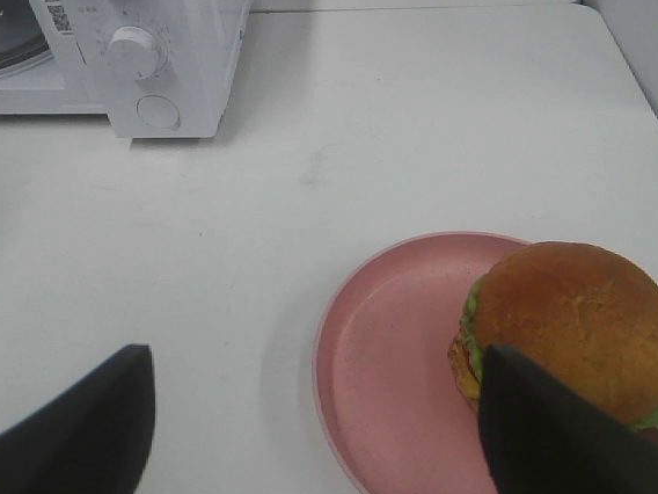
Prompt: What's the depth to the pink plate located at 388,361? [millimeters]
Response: 382 mm.

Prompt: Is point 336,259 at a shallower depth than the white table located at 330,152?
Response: Yes.

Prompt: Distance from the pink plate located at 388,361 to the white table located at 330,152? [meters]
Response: 0.218 m.

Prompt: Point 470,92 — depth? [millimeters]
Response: 575 mm.

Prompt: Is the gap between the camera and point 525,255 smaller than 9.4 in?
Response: No.

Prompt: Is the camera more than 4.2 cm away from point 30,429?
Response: Yes.

